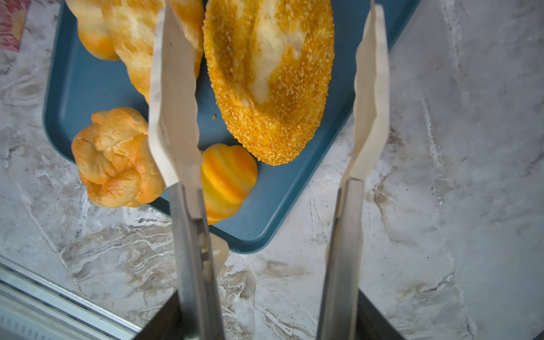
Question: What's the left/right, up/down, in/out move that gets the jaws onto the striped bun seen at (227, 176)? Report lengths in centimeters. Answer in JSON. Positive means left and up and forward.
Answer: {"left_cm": 3.7, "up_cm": 0.7, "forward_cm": 8.4}

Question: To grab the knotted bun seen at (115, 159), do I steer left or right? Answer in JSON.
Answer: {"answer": "left"}

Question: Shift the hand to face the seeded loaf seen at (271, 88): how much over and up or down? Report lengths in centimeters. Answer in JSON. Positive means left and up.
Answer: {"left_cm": -0.1, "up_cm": 7.8}

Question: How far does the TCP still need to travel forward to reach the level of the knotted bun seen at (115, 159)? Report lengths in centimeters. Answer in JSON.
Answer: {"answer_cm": 9.1}

